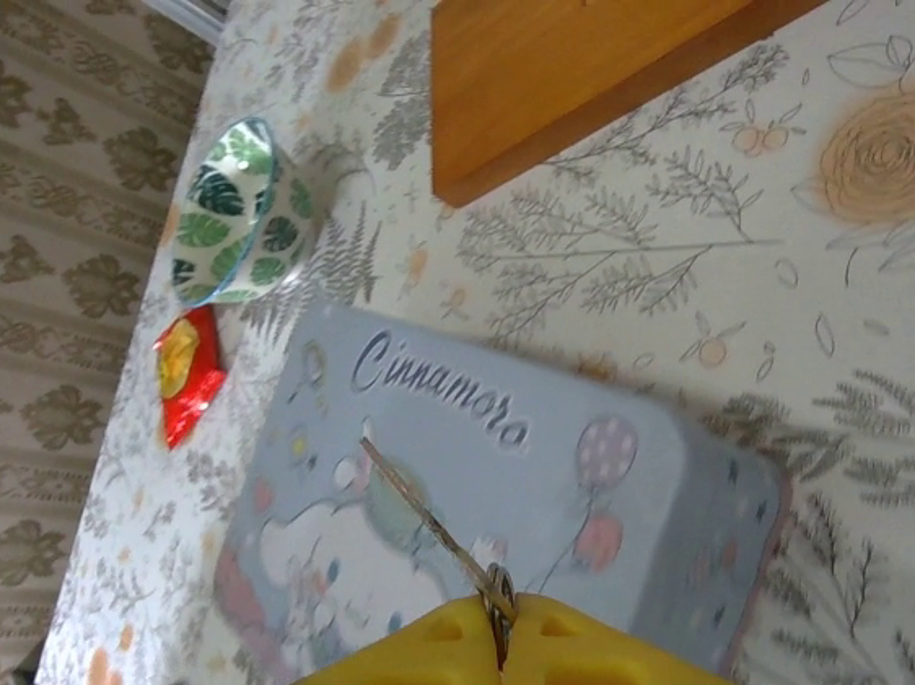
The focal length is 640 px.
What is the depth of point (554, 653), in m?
0.07
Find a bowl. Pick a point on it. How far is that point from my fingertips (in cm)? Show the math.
Where the fingertips would meet: pixel (499, 632), depth ≈ 9.3 cm
Bowl: pixel (235, 269), depth ≈ 35.3 cm
Forward = object depth − fingertip depth = 35.3 − 9.3 = 26.0 cm
Right of the fingertips ≈ -14.4 cm
Down from the fingertips ≈ -10.3 cm
Straight-line distance = √(forward² + right² + down²) = √(26.0² + (-14.4)² + (-10.3)²) = 31.5 cm
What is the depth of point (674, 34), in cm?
23.1
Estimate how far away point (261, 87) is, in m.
0.53
